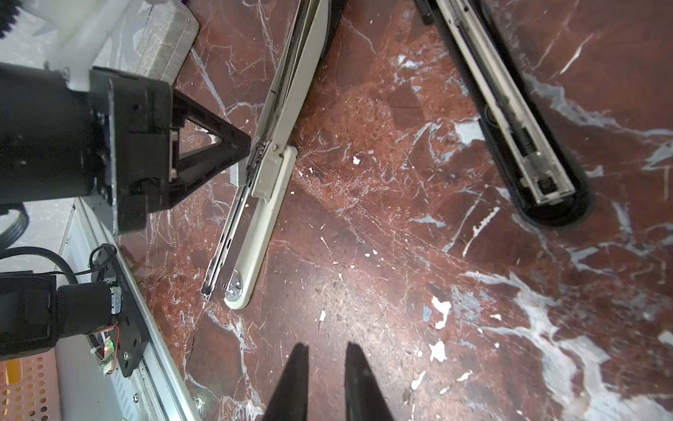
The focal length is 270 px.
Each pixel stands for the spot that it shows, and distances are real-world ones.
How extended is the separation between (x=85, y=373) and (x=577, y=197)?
2.170 ft

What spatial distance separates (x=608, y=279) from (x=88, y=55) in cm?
24.8

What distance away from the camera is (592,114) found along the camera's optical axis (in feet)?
0.451

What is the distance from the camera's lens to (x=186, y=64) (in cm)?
34.9

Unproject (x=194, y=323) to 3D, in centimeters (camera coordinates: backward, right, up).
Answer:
(-29.6, -15.8, -11.7)

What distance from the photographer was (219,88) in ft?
1.004

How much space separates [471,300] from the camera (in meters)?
0.159

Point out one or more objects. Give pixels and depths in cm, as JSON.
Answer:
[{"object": "cream stapler", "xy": [271, 174], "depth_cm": 22.7}, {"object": "grey block", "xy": [164, 37], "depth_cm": 31.9}, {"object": "black stapler", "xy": [502, 96], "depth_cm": 13.5}]

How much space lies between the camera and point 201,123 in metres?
0.160

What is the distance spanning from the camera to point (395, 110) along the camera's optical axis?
19.1 centimetres

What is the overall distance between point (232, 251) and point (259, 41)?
0.667ft

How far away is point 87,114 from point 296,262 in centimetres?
15.9

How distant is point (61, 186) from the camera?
0.383 feet

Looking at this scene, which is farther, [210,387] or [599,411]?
[210,387]

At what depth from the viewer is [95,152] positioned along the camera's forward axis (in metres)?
0.118

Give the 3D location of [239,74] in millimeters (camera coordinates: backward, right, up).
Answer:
(-287, -108, 140)

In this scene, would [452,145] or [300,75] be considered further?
[300,75]

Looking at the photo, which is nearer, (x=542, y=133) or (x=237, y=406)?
(x=542, y=133)
